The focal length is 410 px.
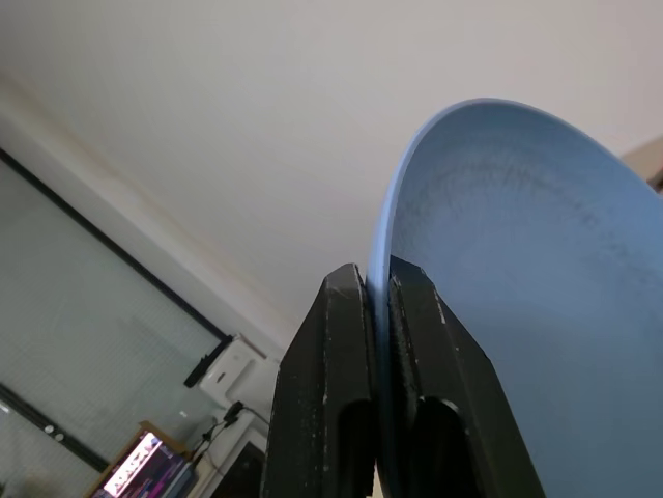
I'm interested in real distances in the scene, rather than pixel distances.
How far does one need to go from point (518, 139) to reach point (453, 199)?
0.159 ft

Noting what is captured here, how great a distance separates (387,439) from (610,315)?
0.151 metres

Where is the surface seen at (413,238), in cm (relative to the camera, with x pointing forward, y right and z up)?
(12.2, 2.6, 0.3)

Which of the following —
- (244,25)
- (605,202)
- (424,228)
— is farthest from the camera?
(244,25)

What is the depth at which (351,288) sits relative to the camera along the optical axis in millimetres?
76

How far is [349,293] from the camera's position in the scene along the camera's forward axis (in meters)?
0.075

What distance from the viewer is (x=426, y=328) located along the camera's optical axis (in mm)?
68

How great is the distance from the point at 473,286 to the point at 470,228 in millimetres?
21

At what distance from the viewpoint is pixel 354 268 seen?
8.4 cm

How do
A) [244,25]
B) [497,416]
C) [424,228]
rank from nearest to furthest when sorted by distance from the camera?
[497,416], [424,228], [244,25]

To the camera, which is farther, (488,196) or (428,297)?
(488,196)

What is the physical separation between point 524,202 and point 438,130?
60mm

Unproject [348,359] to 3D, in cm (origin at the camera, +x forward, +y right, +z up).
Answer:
(6.4, 0.4, -1.7)

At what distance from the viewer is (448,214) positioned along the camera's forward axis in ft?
0.450

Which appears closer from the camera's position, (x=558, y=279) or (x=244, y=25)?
(x=558, y=279)

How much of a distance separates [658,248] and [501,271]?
0.093m

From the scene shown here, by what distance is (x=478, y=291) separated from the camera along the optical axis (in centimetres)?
13.6

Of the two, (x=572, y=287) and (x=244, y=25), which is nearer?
(x=572, y=287)

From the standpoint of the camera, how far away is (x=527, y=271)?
0.503ft

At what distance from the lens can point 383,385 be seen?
0.070 metres

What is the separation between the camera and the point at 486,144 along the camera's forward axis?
0.507ft

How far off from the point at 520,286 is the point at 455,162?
5.1cm

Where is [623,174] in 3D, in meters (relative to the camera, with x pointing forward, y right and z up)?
(0.178, 0.131, 0.033)
